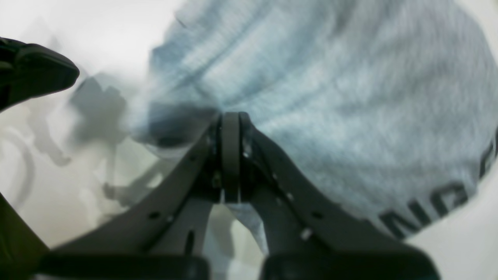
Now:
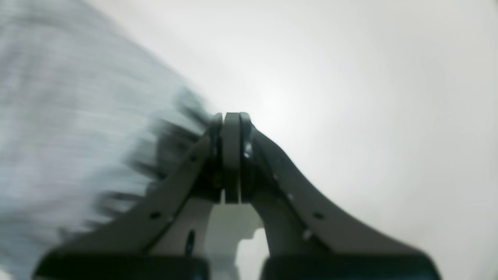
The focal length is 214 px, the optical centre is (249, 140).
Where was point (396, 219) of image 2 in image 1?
out of view
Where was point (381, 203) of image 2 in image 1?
out of view
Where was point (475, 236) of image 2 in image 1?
out of view
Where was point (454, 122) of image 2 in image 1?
out of view
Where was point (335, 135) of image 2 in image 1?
out of view
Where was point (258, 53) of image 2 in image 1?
out of view
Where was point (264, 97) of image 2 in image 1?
out of view
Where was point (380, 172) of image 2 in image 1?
out of view
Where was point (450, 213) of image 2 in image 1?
out of view
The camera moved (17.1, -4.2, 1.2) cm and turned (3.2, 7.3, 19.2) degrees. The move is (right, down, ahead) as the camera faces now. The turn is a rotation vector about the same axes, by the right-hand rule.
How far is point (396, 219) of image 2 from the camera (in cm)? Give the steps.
Same point in image 1: out of view, so can't triangulate
Estimated depth ≈ 17.0 cm
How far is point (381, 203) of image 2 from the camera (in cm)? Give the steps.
Same point in image 1: out of view, so can't triangulate
Estimated depth ≈ 16.8 cm
